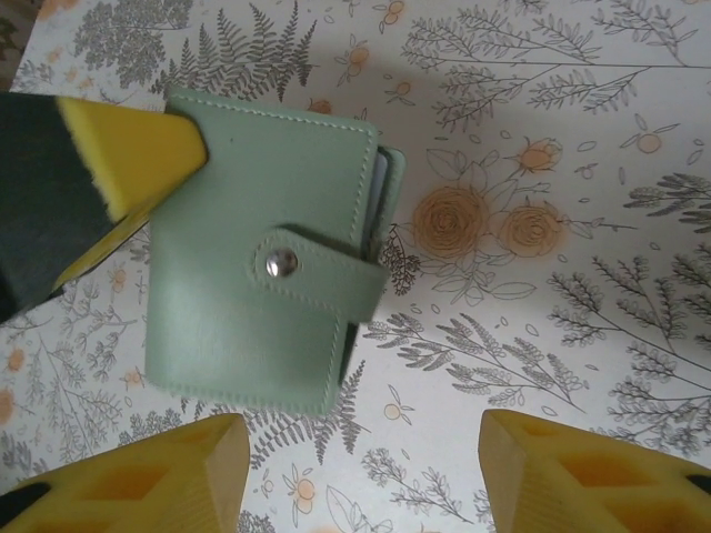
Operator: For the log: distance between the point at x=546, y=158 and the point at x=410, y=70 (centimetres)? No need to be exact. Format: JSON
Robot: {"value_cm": 10}
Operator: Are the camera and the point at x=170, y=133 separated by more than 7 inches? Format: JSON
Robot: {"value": false}
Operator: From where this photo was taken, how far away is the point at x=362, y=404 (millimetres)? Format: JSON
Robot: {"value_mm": 232}
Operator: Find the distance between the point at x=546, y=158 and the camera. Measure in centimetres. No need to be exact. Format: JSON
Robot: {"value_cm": 22}
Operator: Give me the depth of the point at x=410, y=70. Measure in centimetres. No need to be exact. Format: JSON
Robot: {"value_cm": 26}
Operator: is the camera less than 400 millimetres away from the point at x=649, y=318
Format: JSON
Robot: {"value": true}
